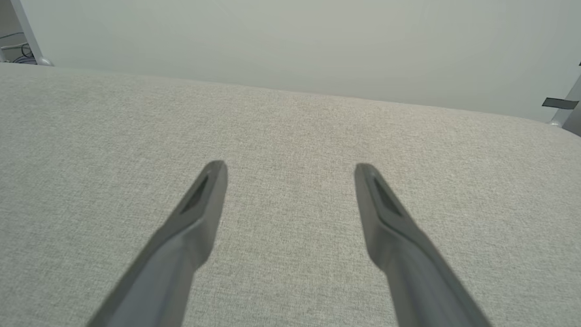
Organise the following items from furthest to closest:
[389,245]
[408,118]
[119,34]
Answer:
[119,34], [408,118], [389,245]

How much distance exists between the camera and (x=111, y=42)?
0.688 meters

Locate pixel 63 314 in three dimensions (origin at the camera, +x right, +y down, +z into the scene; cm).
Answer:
(-14.7, 9.8, 20.4)

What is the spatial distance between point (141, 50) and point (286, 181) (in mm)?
580

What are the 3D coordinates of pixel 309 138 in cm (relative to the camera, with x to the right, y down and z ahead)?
(2.1, -2.7, 35.7)

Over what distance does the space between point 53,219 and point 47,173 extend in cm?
6.0

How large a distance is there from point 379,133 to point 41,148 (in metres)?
0.365

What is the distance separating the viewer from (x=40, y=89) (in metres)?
0.401

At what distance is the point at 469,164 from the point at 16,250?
41.8 centimetres

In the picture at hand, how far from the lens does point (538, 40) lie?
56.8 centimetres

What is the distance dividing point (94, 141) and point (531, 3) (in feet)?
2.281

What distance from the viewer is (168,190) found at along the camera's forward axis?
282mm

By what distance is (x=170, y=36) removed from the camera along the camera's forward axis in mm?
658

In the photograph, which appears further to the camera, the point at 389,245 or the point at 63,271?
the point at 63,271

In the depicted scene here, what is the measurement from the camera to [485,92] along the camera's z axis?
0.651 meters

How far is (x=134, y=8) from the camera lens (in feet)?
2.049

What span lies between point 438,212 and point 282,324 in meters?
0.167

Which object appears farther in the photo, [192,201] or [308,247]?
[308,247]

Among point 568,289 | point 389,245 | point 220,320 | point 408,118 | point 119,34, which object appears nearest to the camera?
point 389,245

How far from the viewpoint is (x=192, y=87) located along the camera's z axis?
1.452 feet

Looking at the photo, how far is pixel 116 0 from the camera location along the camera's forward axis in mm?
620

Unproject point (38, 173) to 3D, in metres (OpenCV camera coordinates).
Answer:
(-0.234, 0.010, 0.286)

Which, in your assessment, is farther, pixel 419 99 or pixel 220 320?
pixel 419 99
